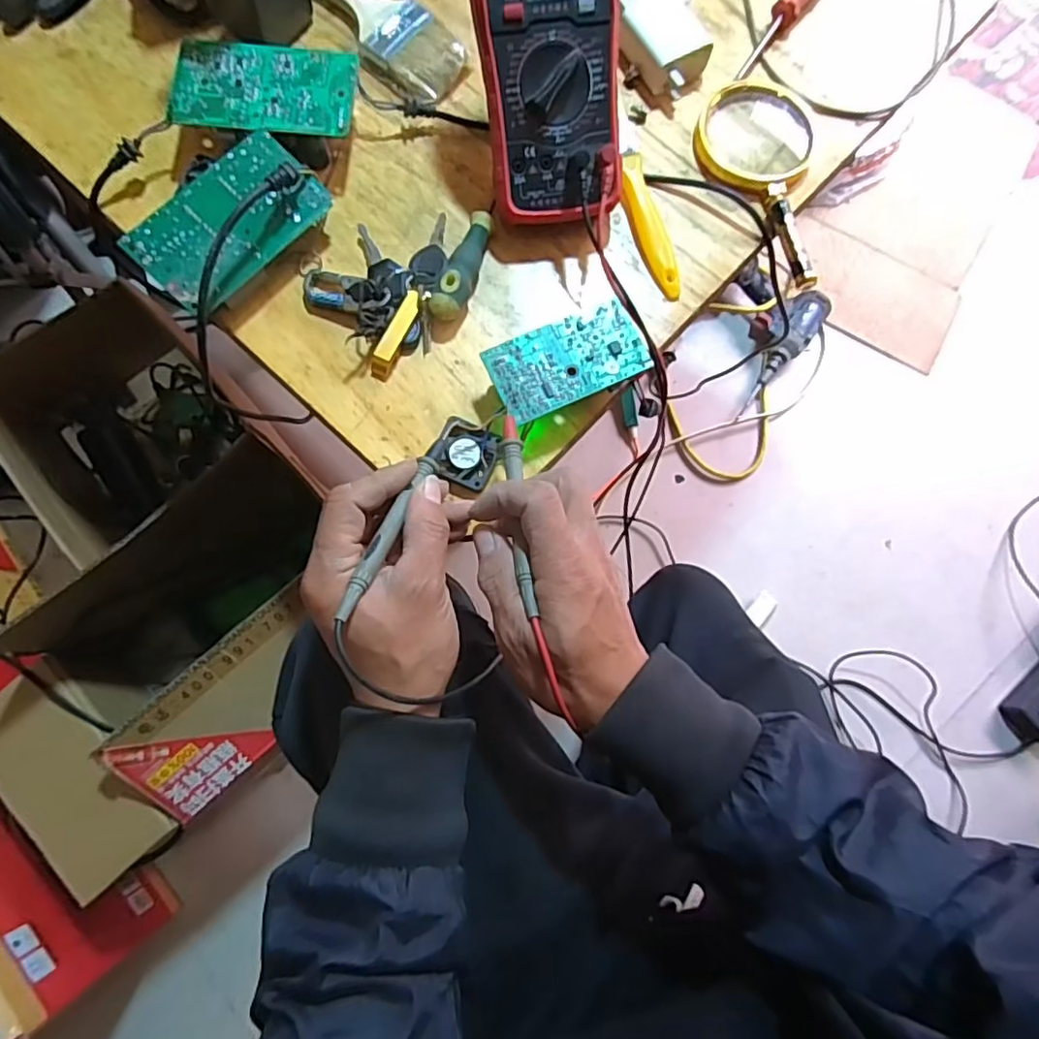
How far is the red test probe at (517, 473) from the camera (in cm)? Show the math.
Opposite edges: (506, 415), (531, 620)
Physical span ≈ 11.6 cm
Apparent span = √((531 - 506)² + (620 - 415)²) = 207 px
Focal length ≈ 610 px
Distance from the camera = focal length × physical span / apparent span = 610 × 11.6 / 207 = 34.2 cm
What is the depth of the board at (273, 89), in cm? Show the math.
Opposite edges: (171, 81), (354, 97)
Physical span ≈ 12.8 cm
Apparent span = √((354 - 171)² + (97 - 81)²) = 184 px
Distance from the camera = focal length × physical span / apparent span = 610 × 12.8 / 184 = 42.4 cm
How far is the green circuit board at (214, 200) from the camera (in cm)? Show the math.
Opposite edges: (149, 284), (295, 160)
Physical span ≈ 12.7 cm
Apparent span = √((295 - 149)² + (284 - 160)²) = 192 px
Distance from the camera = focal length × physical span / apparent span = 610 × 12.7 / 192 = 40.3 cm
